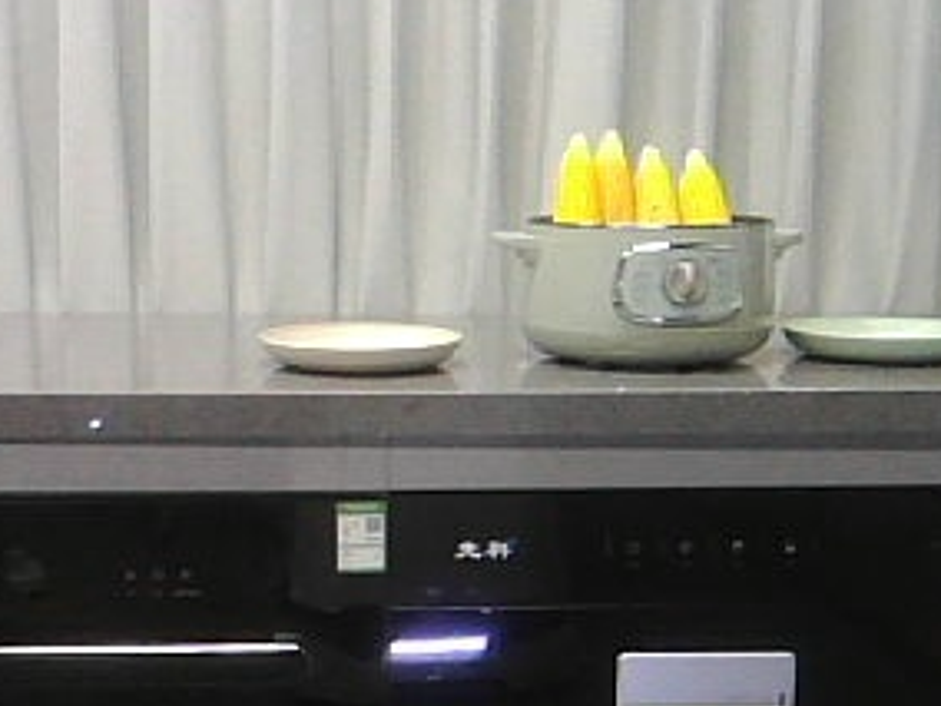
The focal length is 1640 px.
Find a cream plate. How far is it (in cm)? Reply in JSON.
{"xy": [309, 346], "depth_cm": 148.0}
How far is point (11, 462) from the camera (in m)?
1.399
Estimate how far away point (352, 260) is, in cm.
198.2
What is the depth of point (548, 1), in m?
1.941
